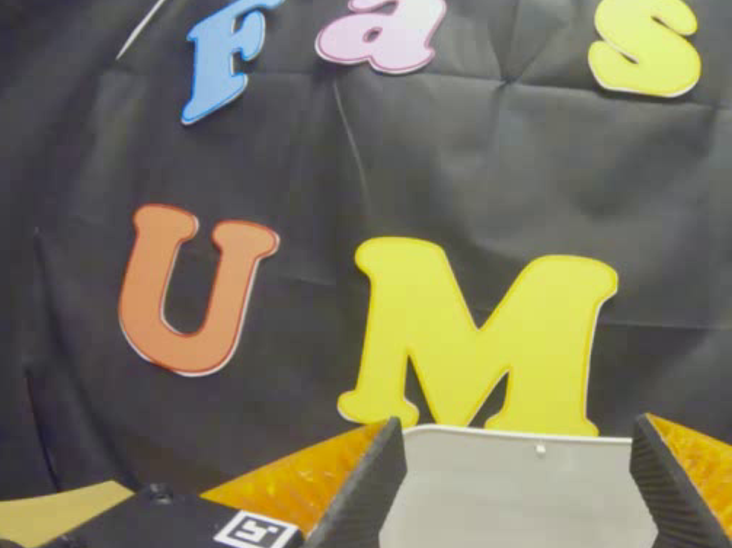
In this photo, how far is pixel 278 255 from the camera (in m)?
0.685

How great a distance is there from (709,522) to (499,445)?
0.199m

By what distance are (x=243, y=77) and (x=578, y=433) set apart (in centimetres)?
84.2

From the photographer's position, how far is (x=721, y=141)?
0.494 m

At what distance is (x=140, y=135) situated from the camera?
818 millimetres

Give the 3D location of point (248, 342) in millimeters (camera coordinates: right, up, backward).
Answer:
(-182, -116, -677)

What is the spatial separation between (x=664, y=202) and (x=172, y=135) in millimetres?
846

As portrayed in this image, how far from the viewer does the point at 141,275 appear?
75.4cm

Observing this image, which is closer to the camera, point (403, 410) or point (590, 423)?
point (590, 423)

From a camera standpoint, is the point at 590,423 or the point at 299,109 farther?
the point at 299,109

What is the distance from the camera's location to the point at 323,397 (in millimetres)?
631

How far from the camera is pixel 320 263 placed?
0.661 meters

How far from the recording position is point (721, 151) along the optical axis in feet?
1.618

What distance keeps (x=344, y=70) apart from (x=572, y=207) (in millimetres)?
453

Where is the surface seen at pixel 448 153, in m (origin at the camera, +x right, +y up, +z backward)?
(0.112, 0.191, -0.623)

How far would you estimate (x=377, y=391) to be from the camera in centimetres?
60.8

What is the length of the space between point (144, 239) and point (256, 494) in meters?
0.768

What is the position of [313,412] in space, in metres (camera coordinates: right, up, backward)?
(-0.085, -0.218, -0.632)

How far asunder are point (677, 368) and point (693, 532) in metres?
0.515

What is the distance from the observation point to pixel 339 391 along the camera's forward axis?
2.052 ft

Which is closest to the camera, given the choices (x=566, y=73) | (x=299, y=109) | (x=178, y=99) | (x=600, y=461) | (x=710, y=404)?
(x=600, y=461)

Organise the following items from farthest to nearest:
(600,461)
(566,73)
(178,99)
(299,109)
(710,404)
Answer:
(178,99), (299,109), (566,73), (710,404), (600,461)
